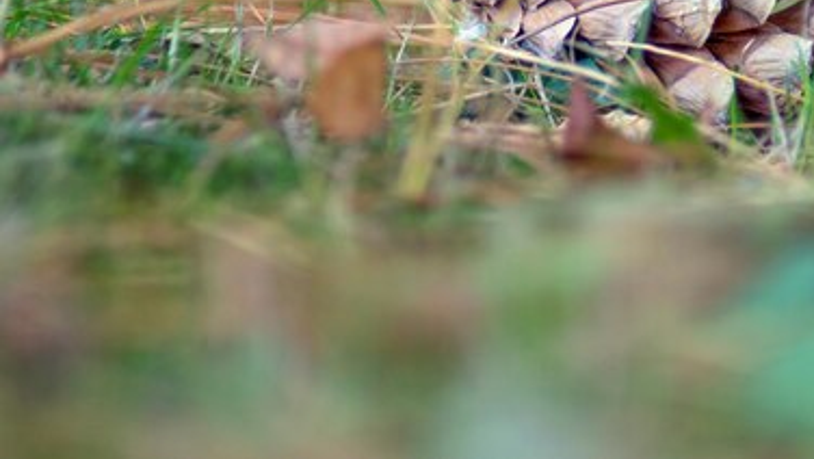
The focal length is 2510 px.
**Question:** Taking depth into account, what's the distance between the spot at x=304, y=169 and the dry brown leaf near x=334, y=72? Measure in mm. Roughly is fine.
**Answer:** 18 mm

**Question:** How long would a straight line from the spot at x=63, y=167 to the spot at x=312, y=48 be? Measure in mm. Roughly is fine.
**Answer:** 40 mm

**Question:** What's the depth to the dry brown leaf near x=334, y=72? Measure in mm. Roughly is fine.
**Answer:** 349 mm

**Question:** the depth at the spot at x=63, y=167? Measure in mm. Roughly is fine.
**Answer:** 329 mm

